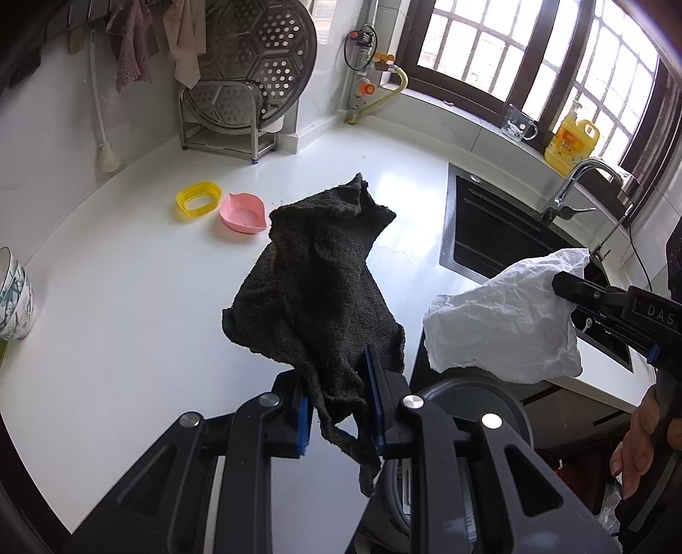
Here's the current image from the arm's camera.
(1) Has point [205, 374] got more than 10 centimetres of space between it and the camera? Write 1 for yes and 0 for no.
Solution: 1
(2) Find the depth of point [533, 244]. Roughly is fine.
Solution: 62 centimetres.
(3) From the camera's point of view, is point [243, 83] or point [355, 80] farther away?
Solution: Point [355, 80].
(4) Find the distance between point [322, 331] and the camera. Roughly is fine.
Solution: 9 centimetres.
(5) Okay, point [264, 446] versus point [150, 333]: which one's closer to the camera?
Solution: Point [264, 446].
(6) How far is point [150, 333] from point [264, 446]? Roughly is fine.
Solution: 25 centimetres.
